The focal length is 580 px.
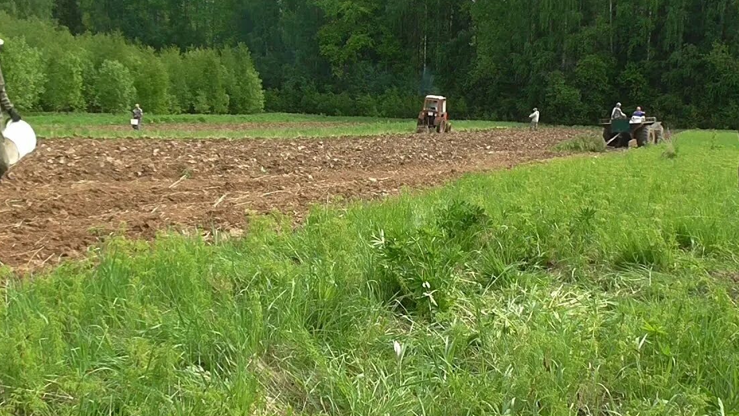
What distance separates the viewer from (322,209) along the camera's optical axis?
19.7 feet

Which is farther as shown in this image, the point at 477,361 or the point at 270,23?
the point at 270,23

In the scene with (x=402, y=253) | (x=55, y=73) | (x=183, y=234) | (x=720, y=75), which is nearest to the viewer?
(x=402, y=253)

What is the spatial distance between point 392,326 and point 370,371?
0.59m

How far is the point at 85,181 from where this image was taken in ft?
30.5

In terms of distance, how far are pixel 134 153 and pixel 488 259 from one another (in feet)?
32.8

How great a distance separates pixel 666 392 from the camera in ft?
7.97

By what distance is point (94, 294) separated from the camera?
3311 mm

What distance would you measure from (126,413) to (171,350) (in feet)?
1.03

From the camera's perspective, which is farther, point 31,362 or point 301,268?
point 301,268

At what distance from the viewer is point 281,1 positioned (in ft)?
232

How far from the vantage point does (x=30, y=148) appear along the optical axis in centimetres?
774

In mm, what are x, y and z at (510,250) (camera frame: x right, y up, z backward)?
(1106, -330, -4540)

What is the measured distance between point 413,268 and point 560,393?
1346 mm

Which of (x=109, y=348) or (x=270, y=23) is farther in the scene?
(x=270, y=23)

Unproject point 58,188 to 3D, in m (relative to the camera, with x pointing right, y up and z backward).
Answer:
(-4.59, 0.29, -8.53)

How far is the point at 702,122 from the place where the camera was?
41.9 meters

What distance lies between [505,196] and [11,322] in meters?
5.28

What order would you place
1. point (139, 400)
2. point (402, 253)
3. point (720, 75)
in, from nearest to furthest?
point (139, 400) < point (402, 253) < point (720, 75)

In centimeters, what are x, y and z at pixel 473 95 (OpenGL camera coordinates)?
(999, 1081, -5543)

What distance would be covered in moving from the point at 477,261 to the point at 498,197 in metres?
2.59

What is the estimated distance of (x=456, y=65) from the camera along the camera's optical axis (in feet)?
195

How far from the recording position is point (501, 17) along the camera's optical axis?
179 ft
